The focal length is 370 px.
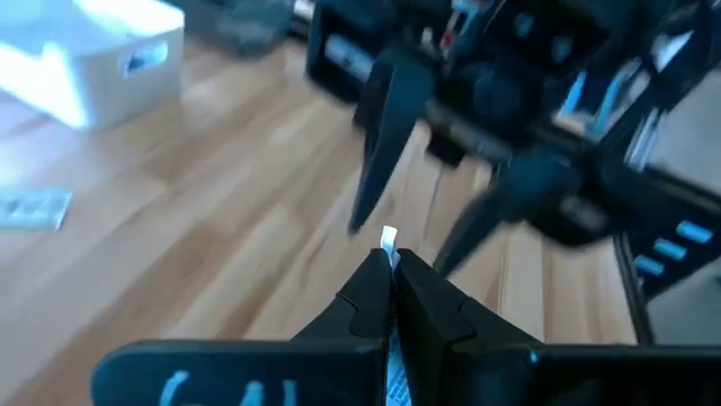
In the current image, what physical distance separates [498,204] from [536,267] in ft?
0.834

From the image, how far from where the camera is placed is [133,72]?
1.107 feet

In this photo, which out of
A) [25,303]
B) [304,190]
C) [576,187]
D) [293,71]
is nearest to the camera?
[576,187]

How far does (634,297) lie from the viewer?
1.252ft

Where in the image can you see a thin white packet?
(389, 239)

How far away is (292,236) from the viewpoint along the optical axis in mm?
318

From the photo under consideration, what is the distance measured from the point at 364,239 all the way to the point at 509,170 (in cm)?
19.1

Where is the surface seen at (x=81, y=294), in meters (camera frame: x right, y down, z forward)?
(-0.184, 0.058, 0.237)

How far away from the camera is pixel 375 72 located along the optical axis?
0.168 meters

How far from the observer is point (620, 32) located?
0.133 m

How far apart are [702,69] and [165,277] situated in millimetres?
641

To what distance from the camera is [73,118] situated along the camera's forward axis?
0.330 metres

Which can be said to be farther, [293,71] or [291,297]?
[293,71]

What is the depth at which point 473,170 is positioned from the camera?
46.9 cm

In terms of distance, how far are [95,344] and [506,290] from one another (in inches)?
12.61

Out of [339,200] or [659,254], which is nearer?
[339,200]

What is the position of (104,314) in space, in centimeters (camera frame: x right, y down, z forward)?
(-16.7, 6.9, 23.3)

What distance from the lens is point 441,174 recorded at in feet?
1.456
